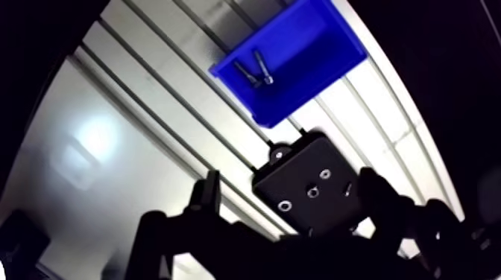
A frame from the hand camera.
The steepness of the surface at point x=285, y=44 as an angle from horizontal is 3°.
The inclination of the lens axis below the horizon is 66°.
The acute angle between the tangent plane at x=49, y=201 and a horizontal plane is 0°.
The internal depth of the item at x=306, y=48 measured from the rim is 2.8in.
